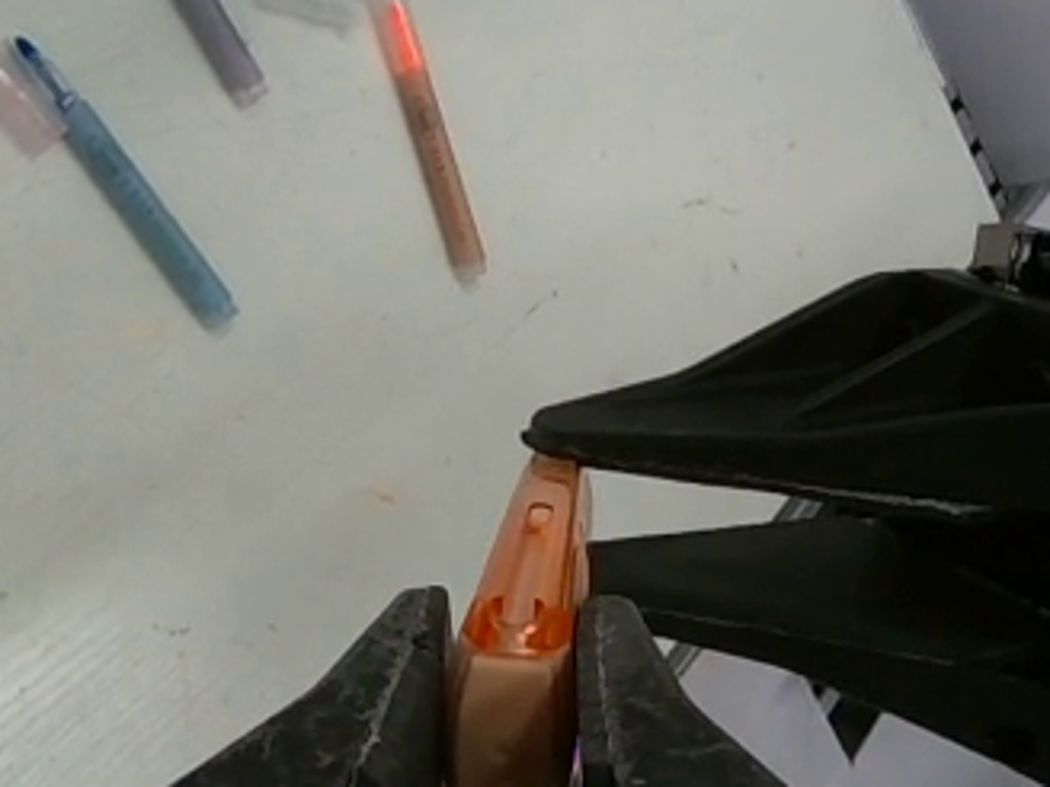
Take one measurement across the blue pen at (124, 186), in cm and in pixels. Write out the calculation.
Physical span ≈ 10.6 cm
Edges: (14, 40), (225, 321)
Span in pixels = √((225 − 14)² + (321 − 40)²) = 351 px
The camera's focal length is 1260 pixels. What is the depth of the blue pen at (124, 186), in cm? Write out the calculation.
Depth = focal length × physical span / span in pixels = 1260 × 10.6 / 351 = 38.1 cm
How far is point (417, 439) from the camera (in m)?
0.47
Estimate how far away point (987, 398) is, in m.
0.21
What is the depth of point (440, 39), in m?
0.49
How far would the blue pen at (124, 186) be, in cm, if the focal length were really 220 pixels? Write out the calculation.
Depth = focal length × physical span / span in pixels = 220 × 10.6 / 351 = 6.6 cm
